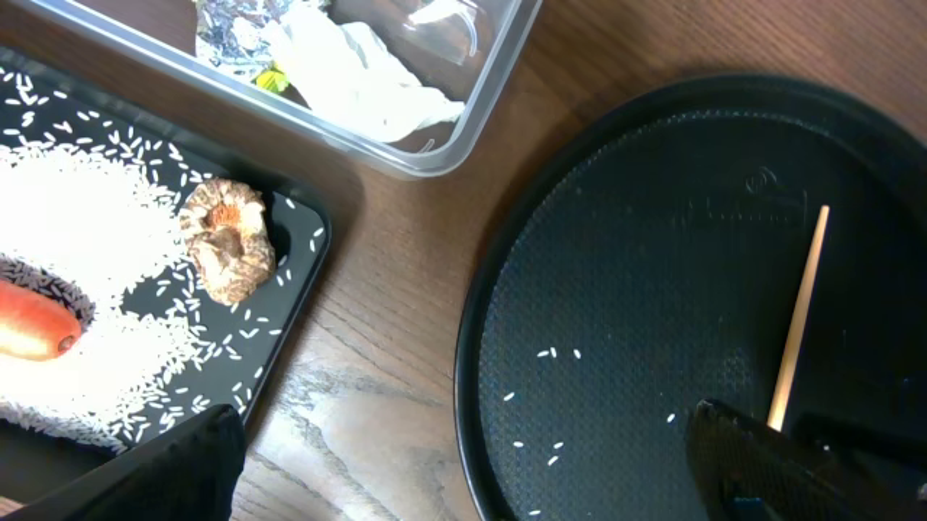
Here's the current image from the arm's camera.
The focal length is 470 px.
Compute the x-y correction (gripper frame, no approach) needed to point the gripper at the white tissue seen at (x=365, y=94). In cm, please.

5.3 cm left / 4.2 cm up.

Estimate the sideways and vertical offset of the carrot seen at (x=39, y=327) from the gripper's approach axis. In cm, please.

20.9 cm left / 5.7 cm down.

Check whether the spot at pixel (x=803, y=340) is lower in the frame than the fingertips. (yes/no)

No.

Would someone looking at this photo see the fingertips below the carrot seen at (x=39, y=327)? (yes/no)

Yes.

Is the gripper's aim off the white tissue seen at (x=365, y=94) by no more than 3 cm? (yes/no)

No.

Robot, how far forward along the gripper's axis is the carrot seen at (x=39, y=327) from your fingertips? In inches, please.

4.7 in.

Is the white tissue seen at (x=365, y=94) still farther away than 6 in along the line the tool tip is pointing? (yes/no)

Yes.

